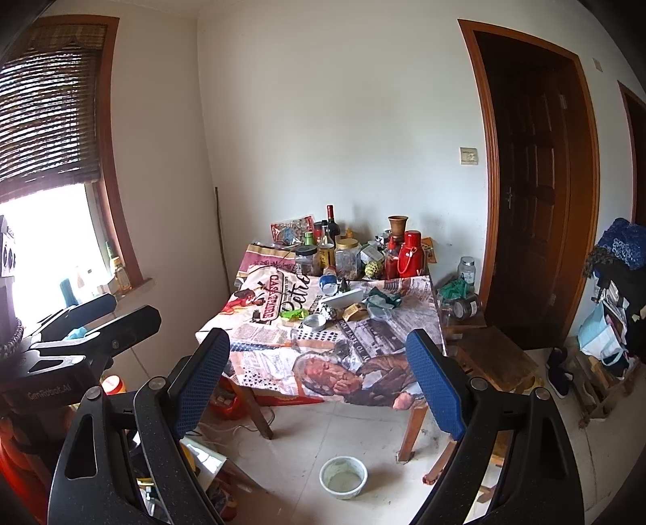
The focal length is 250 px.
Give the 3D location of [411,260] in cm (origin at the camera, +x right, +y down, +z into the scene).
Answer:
(35.2, -2.5, 86.8)

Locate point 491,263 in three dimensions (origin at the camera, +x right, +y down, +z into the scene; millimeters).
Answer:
(936, -18, 1085)

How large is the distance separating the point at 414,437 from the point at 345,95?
4.995 ft

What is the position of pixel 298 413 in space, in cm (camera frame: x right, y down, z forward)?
(-9.3, 79.8, 118.8)

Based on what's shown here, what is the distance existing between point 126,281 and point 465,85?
1.798 metres

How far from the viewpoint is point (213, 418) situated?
114.2 cm

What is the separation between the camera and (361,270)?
1.063 metres

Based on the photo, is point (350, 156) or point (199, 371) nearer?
point (199, 371)

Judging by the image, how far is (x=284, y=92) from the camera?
1065 millimetres

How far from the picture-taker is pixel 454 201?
105.2 cm

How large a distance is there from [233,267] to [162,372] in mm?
817

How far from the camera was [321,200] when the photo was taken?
49.55 inches

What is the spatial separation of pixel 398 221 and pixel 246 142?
935 mm

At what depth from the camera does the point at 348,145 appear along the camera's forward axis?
1.105m

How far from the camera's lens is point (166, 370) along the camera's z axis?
1031mm

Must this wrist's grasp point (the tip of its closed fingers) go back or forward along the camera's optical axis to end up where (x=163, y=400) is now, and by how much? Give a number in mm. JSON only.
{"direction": "back", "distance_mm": 65}

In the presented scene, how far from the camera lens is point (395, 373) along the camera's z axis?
570mm

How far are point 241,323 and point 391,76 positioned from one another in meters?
1.265

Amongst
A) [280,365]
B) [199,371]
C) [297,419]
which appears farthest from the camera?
[297,419]

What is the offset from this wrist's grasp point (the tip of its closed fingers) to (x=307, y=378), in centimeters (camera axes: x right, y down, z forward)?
(-2.5, 28.6, 54.2)

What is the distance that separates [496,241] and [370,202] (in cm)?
70.4

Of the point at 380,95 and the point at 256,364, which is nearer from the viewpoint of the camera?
the point at 256,364

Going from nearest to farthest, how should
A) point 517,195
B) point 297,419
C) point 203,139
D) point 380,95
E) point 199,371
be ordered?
point 199,371 < point 380,95 < point 297,419 < point 203,139 < point 517,195

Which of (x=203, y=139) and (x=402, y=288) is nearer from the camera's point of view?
(x=402, y=288)

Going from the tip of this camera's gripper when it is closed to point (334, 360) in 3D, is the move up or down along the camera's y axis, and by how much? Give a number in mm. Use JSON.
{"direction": "down", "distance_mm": 203}

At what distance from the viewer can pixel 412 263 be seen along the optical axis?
871 millimetres

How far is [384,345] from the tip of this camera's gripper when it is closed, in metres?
0.557
